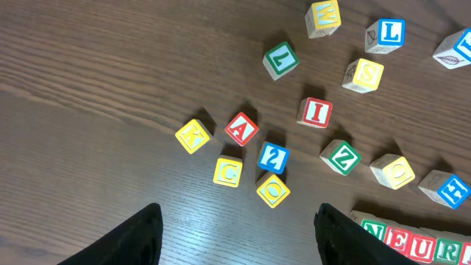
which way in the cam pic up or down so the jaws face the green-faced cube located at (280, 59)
Up.
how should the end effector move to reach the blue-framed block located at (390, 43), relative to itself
Right by 176 mm, then up by 44 mm, then forward by 219 mm.
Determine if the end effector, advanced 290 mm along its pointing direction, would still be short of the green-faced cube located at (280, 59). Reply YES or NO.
NO.
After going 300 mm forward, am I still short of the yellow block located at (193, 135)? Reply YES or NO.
NO.
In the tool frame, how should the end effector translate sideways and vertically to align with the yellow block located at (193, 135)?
Left by 49 mm, then down by 53 mm.
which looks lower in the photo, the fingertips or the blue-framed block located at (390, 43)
The fingertips.
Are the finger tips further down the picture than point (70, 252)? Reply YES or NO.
NO.
